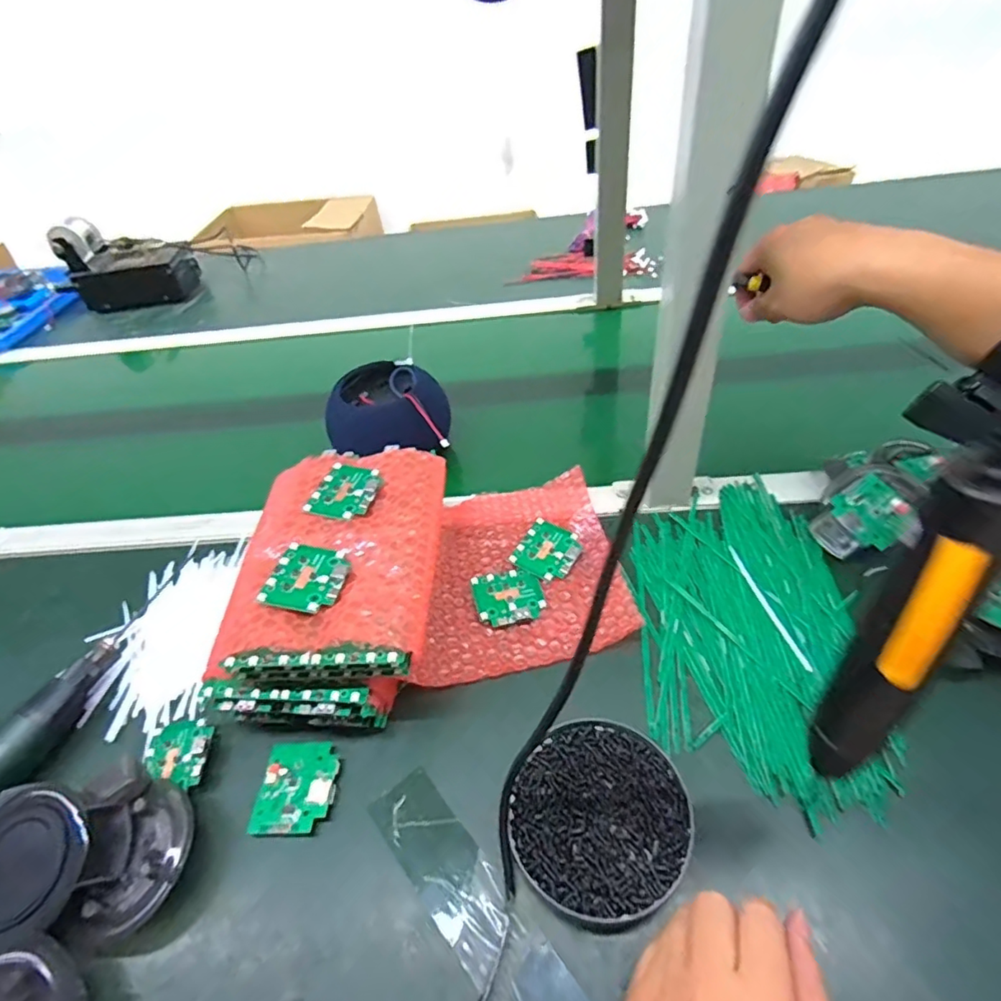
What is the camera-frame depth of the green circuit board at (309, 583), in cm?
41.1
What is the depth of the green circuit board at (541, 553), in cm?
52.1
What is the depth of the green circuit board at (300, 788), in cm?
39.8
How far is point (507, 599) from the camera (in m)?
0.485
